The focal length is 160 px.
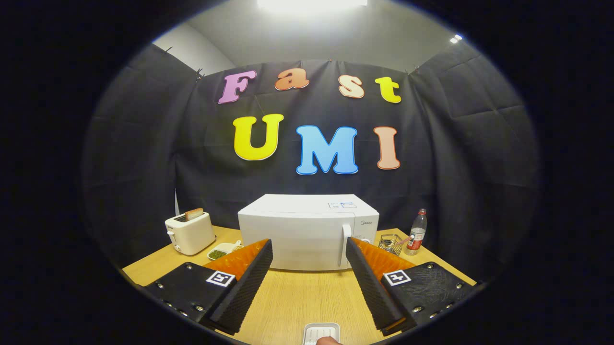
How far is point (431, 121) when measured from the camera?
0.697 m

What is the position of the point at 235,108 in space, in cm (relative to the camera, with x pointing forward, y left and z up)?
(82.8, 48.4, 51.5)

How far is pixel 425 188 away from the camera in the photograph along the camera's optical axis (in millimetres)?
754

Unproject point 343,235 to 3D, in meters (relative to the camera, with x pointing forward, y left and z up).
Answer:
(0.397, -0.086, -0.176)

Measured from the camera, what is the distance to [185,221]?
0.434m

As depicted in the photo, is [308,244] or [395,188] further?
[395,188]

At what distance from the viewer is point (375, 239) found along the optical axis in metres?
0.614

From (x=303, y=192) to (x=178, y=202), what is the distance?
2.868 feet

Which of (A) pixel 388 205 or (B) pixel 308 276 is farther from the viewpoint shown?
(A) pixel 388 205

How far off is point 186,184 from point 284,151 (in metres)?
0.690

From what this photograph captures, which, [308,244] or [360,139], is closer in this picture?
[308,244]

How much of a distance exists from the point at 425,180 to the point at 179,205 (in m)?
1.595

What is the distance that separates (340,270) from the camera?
1.395 ft

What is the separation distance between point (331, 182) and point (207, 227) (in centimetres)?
67.6

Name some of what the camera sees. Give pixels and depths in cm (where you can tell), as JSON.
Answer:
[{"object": "small white tray", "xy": [321, 332]}, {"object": "wood table", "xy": [297, 297]}, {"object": "white microwave", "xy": [307, 232], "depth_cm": 40.1}]

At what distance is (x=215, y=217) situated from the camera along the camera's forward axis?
80.5 centimetres

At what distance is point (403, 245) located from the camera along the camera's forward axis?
0.520 meters

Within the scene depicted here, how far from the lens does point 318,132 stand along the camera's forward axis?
2.767ft
